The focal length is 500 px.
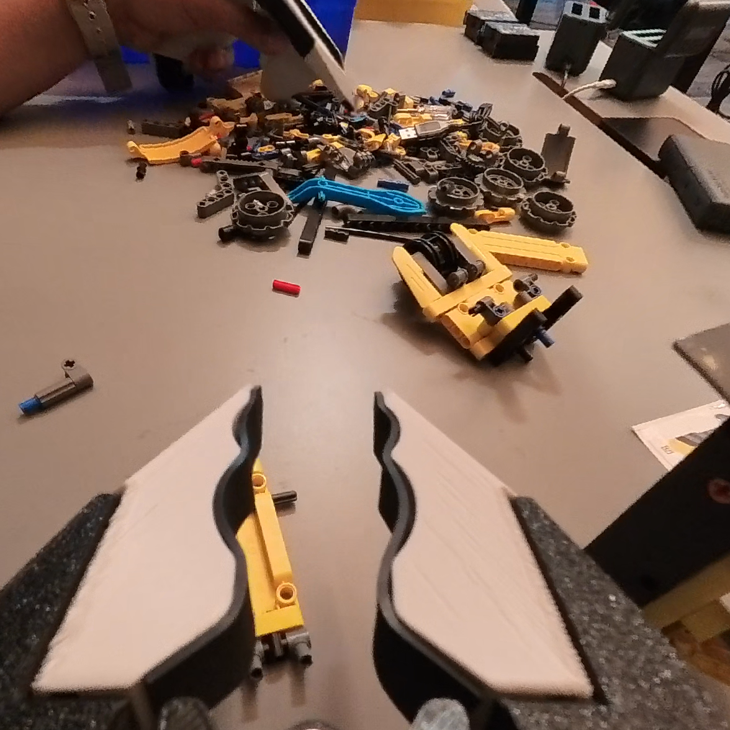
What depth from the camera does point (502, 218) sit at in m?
0.390

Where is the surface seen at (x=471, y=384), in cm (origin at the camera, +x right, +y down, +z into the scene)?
(5.4, 1.4, 27.0)

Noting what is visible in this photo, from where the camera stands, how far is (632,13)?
7.940ft

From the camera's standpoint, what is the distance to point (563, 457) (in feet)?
0.803

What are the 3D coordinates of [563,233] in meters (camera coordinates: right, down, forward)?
(0.142, -0.090, 0.400)

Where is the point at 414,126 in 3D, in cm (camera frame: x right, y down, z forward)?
(3.7, -18.7, 45.1)

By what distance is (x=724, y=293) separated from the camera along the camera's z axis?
1.229 ft

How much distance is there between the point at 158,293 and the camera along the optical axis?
0.916ft

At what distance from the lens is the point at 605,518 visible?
0.224 metres

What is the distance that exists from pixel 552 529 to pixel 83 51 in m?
0.455

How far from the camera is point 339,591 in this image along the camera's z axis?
17.7 cm

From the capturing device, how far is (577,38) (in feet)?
2.112

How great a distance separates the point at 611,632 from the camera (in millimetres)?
67
